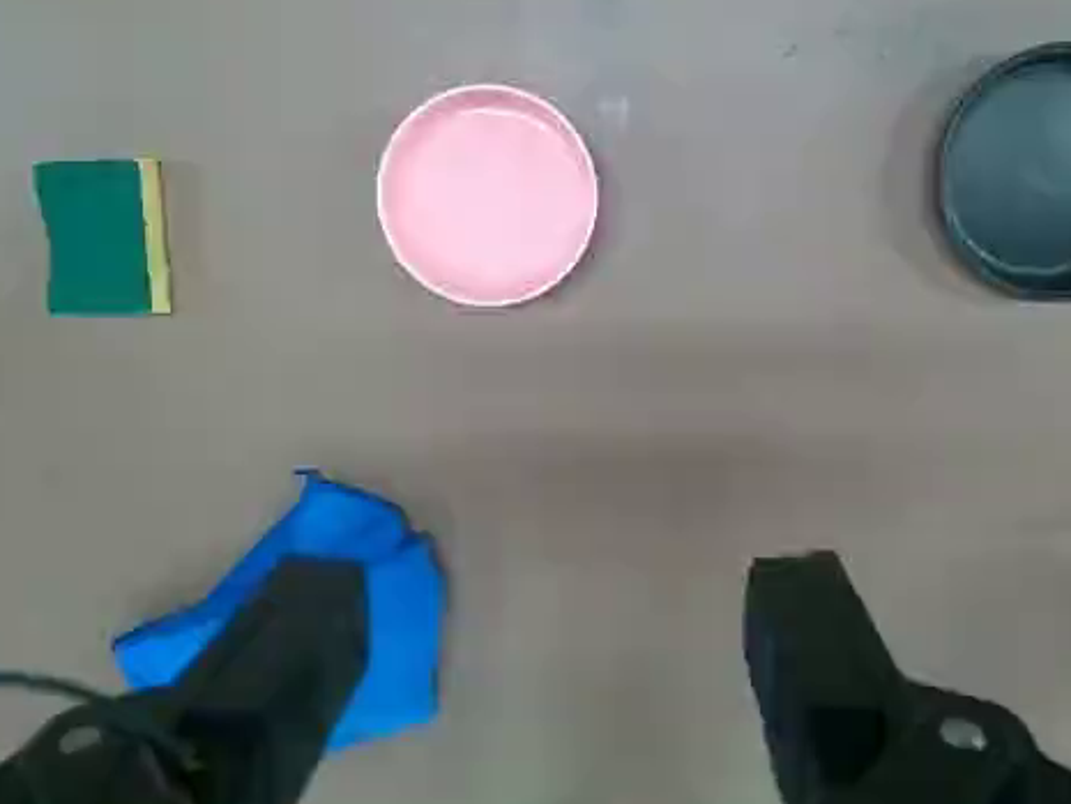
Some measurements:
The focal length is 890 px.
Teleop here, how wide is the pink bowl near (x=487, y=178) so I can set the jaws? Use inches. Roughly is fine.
5in
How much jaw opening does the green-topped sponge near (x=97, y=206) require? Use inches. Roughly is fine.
3in
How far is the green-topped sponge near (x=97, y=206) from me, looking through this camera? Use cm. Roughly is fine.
58cm
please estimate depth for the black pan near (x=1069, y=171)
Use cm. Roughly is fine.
59cm
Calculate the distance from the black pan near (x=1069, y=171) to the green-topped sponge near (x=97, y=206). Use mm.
640mm
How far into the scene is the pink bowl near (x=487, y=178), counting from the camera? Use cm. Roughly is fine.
57cm
